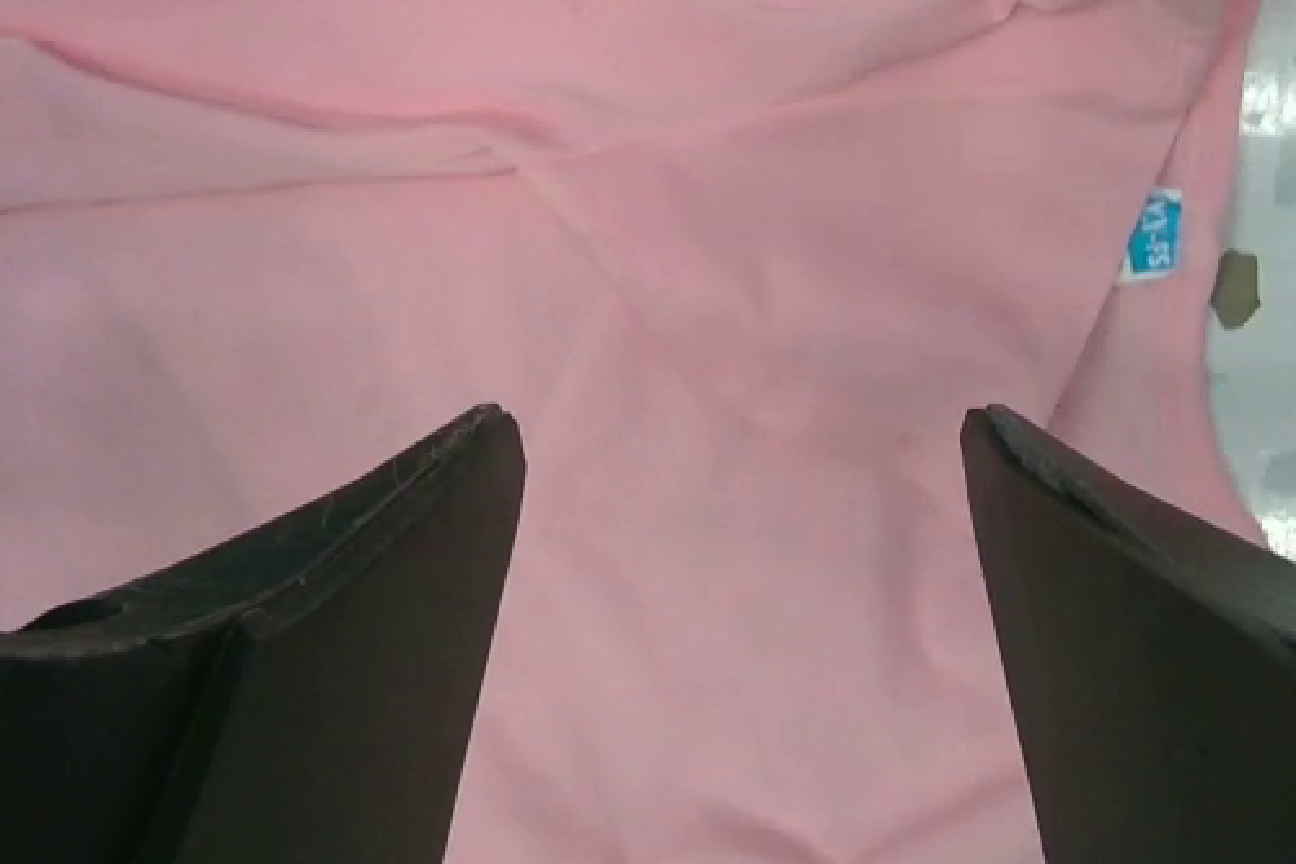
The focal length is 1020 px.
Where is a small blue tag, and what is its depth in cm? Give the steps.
Position in the image: (1155, 244)
Endpoints: (1151, 192), (1151, 278)
Span in pixels = 278 − 192 = 86 px
Physical span ≈ 2.2 cm
Distance from the camera = focal length × physical span / span in pixels = 1020 × 2.2 / 86 = 26.1 cm
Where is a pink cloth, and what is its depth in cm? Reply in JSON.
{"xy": [735, 159], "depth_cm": 30.3}
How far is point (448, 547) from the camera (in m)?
0.115
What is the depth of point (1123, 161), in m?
0.268
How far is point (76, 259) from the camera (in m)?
0.407
